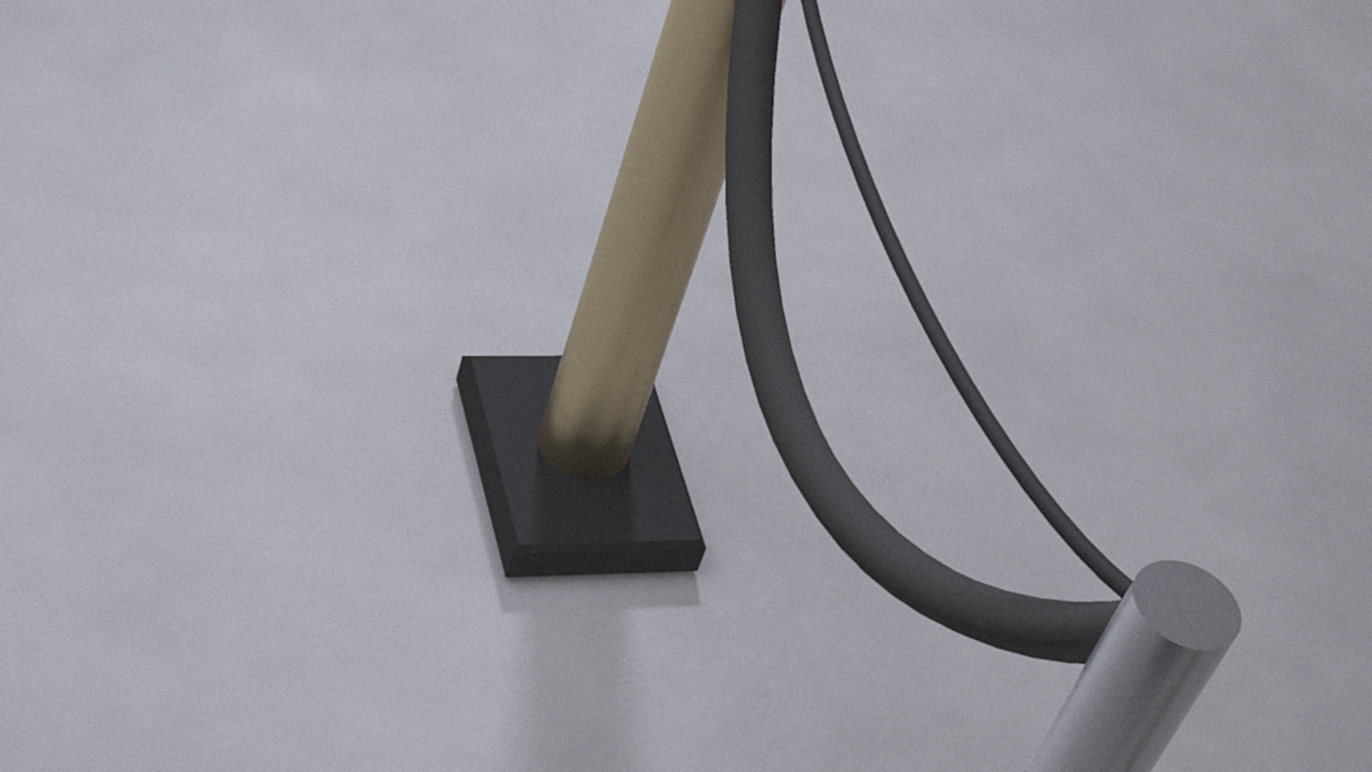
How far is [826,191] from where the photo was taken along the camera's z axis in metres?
0.95

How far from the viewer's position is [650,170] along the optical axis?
28.02 inches

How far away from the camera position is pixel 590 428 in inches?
30.74

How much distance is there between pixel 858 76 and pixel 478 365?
0.25 metres

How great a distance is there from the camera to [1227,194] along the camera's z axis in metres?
1.01

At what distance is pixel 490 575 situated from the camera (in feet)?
2.56

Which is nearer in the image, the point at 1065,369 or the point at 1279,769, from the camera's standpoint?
the point at 1279,769

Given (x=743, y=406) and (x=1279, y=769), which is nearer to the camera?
(x=1279, y=769)

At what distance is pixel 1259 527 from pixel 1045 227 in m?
0.15

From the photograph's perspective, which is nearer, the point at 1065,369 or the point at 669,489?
the point at 669,489

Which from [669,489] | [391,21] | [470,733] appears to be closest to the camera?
[470,733]

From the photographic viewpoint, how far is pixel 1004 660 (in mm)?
808

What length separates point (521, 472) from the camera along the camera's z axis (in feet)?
2.60

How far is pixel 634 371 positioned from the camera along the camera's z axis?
0.77 metres

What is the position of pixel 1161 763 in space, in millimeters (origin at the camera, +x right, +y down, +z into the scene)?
(147, 117, 795)

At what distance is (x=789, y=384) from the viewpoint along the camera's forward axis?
647 mm

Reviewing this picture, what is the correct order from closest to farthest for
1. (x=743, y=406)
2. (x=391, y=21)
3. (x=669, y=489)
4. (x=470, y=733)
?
(x=470, y=733)
(x=669, y=489)
(x=743, y=406)
(x=391, y=21)

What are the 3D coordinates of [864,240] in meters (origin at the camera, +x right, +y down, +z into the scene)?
(0.065, -0.053, 0.935)

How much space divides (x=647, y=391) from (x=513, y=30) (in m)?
0.24

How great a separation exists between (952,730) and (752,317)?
0.19 metres

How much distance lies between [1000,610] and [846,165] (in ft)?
1.49

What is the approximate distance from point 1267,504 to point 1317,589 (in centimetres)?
3.8

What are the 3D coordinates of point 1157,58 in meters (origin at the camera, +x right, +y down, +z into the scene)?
(0.195, -0.136, 1.064)
